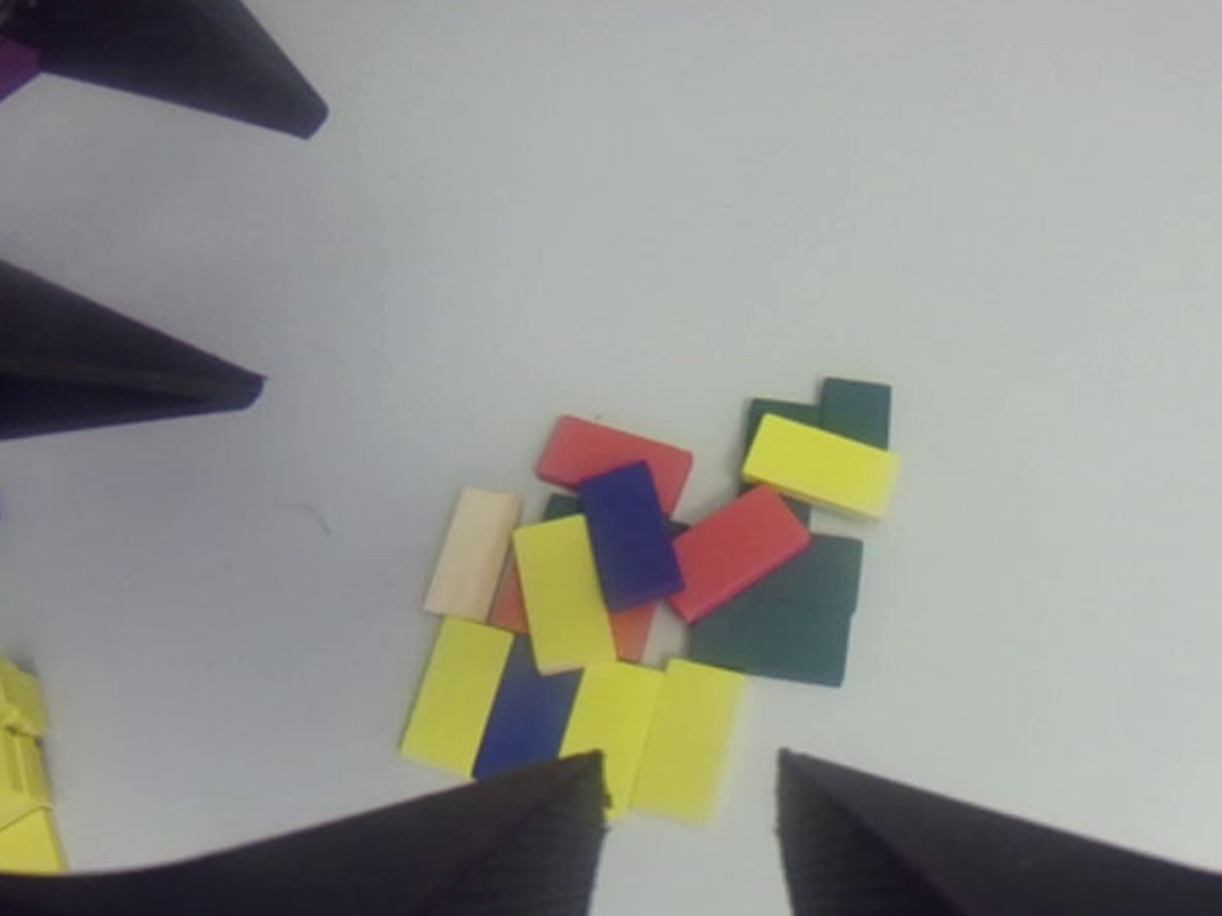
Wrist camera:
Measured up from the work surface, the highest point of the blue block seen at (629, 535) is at 1.9 centimeters.
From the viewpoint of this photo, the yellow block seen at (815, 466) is 26.6 centimeters away.
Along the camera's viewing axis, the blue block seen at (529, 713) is 24.3 centimeters out.
